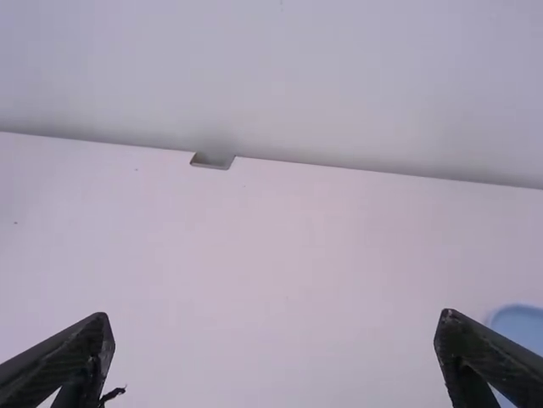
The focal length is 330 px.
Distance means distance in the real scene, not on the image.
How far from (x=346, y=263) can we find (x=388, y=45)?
24.0 cm

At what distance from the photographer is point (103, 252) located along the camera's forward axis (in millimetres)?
406

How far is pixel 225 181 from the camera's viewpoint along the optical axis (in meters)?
0.470

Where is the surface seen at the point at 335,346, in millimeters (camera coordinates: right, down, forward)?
(58, 128, 308)

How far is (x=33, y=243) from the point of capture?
0.426 metres

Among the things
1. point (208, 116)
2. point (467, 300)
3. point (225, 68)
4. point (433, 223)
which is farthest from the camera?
point (208, 116)

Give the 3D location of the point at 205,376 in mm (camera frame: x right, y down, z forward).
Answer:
(-61, 154, 301)

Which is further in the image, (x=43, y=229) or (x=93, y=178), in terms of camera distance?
(x=93, y=178)

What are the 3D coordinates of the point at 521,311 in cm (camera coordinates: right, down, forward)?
(23.2, 9.6, 30.7)

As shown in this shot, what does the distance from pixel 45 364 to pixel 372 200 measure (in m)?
0.397

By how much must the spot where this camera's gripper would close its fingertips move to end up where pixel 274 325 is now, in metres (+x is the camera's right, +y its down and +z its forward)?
(0.001, 0.080, 0.232)

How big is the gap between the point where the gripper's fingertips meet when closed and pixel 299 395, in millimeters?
228

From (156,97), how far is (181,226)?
0.675ft

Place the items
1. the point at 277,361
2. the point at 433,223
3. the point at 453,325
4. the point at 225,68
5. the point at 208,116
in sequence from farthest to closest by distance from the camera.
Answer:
the point at 208,116
the point at 225,68
the point at 433,223
the point at 277,361
the point at 453,325

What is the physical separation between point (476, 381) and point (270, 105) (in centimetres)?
41.5

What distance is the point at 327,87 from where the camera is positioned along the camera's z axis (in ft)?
1.342

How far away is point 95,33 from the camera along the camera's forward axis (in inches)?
17.13

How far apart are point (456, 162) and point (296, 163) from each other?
21.5cm

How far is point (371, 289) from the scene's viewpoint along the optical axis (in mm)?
343

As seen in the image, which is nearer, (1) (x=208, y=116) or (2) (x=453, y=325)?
(2) (x=453, y=325)

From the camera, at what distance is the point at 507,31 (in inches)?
12.49

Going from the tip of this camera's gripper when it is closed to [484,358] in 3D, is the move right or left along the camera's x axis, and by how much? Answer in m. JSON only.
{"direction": "right", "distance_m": 0.046}

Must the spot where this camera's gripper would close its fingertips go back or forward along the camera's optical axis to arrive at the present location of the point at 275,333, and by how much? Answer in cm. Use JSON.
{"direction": "forward", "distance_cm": 22.7}

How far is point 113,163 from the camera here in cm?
52.1

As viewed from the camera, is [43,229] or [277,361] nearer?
[277,361]

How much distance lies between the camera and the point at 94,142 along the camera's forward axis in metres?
0.568

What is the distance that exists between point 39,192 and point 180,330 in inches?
13.11
